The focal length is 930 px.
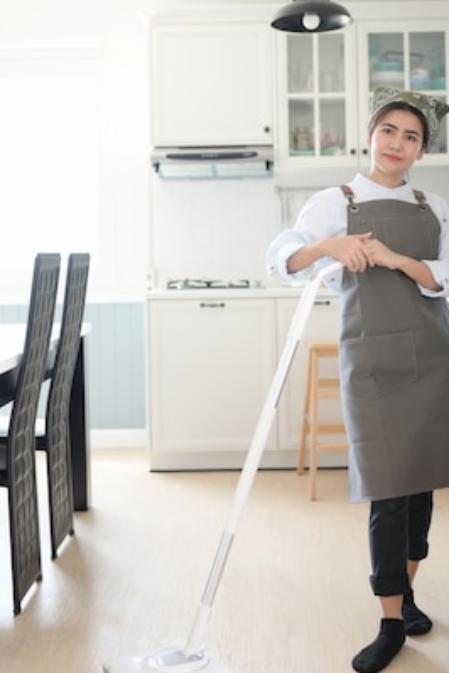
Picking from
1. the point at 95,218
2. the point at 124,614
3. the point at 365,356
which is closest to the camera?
the point at 365,356

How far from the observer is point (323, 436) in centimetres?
460

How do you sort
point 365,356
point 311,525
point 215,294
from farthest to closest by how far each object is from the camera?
point 215,294 > point 311,525 > point 365,356

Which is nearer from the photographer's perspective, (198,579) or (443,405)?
(443,405)

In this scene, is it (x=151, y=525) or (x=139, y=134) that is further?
(x=139, y=134)

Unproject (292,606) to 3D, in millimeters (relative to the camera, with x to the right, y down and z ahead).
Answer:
(201, 787, 2789)

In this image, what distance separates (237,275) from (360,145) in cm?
100

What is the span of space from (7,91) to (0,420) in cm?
258

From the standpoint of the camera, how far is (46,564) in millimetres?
3212

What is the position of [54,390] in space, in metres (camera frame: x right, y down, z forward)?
(-0.60, 0.19, 3.32)

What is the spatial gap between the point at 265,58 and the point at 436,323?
2.57 metres

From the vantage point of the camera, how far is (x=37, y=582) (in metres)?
3.01

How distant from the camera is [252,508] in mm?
3860

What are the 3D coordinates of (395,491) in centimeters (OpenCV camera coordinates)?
(42, 38, 229)

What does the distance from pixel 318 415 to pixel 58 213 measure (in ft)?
6.31

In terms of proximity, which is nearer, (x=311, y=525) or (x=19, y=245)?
(x=311, y=525)

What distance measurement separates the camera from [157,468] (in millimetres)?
4599

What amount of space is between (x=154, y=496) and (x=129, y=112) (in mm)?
2172

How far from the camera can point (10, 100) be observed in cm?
516

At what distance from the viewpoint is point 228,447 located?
14.8ft

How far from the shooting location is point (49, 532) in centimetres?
343

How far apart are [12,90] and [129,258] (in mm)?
1148

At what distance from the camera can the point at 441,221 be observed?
7.96 feet
